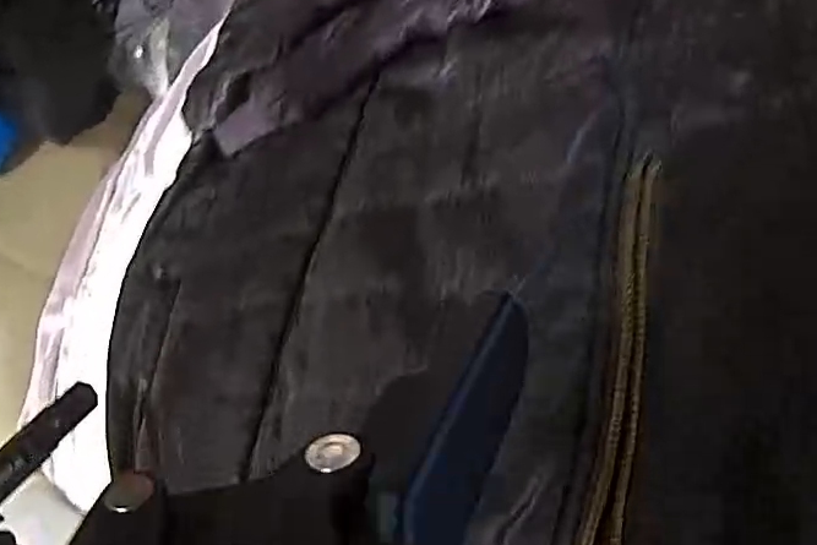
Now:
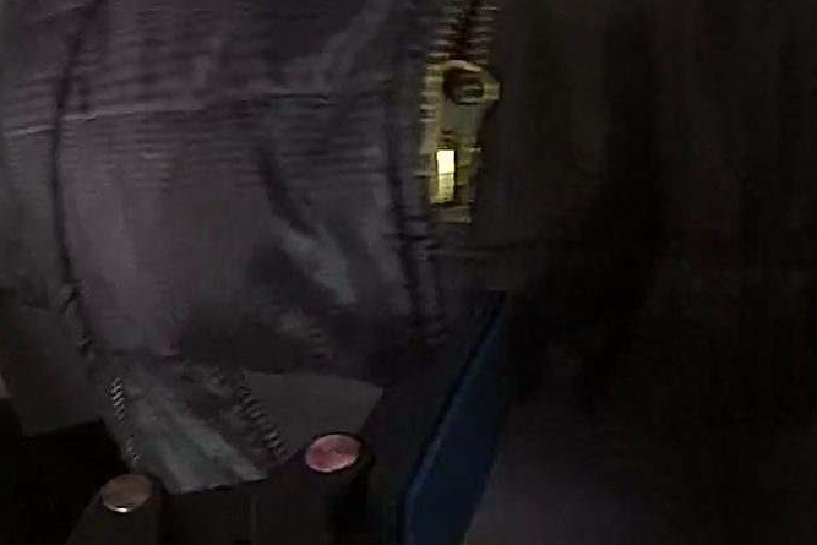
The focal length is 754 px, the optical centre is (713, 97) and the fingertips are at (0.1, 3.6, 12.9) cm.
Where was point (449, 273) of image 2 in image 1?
out of view
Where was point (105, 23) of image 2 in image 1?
[280, 427]
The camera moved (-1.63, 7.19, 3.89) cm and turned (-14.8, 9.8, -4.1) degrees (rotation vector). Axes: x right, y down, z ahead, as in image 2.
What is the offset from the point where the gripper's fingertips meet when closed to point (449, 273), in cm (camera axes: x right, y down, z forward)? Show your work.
Same point in image 1: out of view, so can't triangulate
Depth ~ 12.7 cm
Right of the camera ~ -4.8 cm
Down from the camera ~ 3.2 cm
Offset = (right, down, depth) - fingertips = (-4.8, 3.2, 12.7) - (0.1, 3.6, 12.9) = (-4.9, -0.4, -0.2) cm
If I closed now, would that point be between the fingertips? maybe
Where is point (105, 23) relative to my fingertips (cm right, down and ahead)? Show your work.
Same point in image 1: (280, 427)
Lens distortion: too large to triangulate
Depth ~ 17.2 cm
Right of the camera ~ -18.4 cm
Down from the camera ~ -2.2 cm
Offset = (right, down, depth) - fingertips = (-18.4, -2.2, 17.2) - (0.1, 3.6, 12.9) = (-18.5, -5.8, 4.3) cm
If I closed now, would that point be between the fingertips? no
